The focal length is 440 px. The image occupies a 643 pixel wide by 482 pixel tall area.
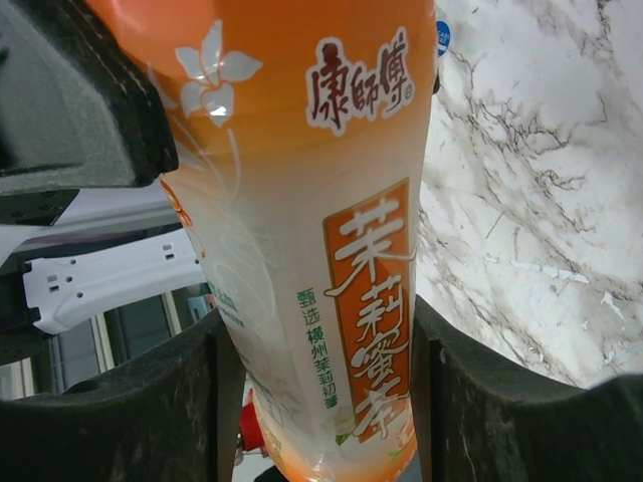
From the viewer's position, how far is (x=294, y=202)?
0.072 metres

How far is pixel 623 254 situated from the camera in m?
0.246

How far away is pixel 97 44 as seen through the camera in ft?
0.201

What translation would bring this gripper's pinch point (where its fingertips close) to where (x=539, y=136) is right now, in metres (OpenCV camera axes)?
(0.143, -0.089, 0.131)

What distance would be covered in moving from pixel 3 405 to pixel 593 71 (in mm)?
294

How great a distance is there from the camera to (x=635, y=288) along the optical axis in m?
0.244

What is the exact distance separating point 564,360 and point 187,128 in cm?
32.0

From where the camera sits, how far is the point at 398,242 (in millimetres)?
89

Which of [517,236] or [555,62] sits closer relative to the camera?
[555,62]

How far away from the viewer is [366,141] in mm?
70

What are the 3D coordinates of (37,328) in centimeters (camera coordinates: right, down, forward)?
(-25.9, 8.0, 40.9)

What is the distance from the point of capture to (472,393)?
0.229ft

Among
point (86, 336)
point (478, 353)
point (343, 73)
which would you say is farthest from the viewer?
point (86, 336)

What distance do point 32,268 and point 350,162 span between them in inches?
17.51

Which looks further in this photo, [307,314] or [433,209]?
[433,209]

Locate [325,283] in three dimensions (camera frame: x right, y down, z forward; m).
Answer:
(0.001, 0.008, 0.085)

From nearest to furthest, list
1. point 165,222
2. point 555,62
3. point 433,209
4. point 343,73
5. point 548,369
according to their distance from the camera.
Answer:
point 343,73 → point 555,62 → point 548,369 → point 433,209 → point 165,222

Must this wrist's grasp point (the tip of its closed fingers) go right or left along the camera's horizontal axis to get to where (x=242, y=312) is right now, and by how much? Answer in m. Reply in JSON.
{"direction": "left", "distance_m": 0.019}

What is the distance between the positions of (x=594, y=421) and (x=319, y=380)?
0.223ft

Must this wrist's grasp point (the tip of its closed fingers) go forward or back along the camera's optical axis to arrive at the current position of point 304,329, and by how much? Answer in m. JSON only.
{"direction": "back", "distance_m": 0.058}

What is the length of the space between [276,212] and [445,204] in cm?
32.9

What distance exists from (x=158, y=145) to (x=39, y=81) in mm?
28

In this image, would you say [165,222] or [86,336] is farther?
[86,336]

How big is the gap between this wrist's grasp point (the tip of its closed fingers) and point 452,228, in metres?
0.255

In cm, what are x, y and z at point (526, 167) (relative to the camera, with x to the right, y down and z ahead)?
(14.3, -5.1, 29.4)

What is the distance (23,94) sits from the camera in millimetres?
80

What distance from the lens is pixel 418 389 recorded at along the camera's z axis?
0.116 meters
